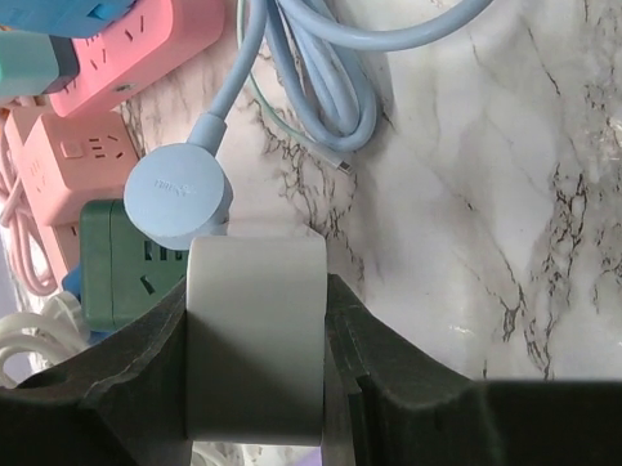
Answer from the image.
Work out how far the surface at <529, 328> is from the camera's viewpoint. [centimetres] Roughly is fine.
about 20 centimetres
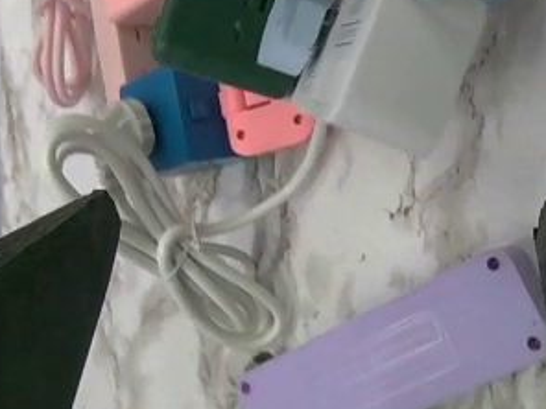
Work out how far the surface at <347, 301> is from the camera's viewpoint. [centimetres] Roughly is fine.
about 41 centimetres
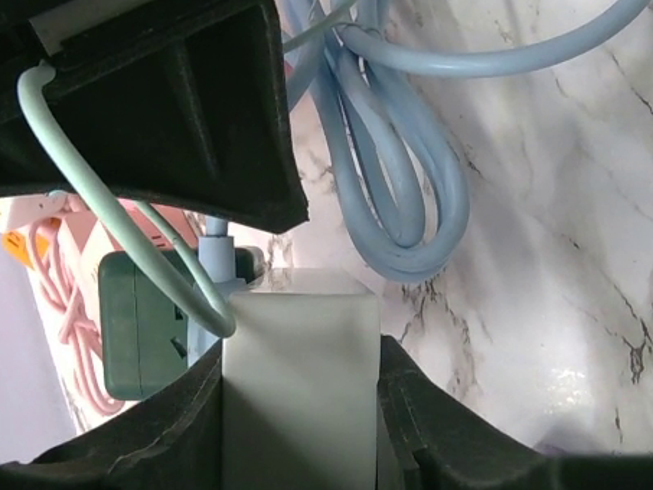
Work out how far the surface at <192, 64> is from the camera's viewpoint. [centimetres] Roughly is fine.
about 14 centimetres
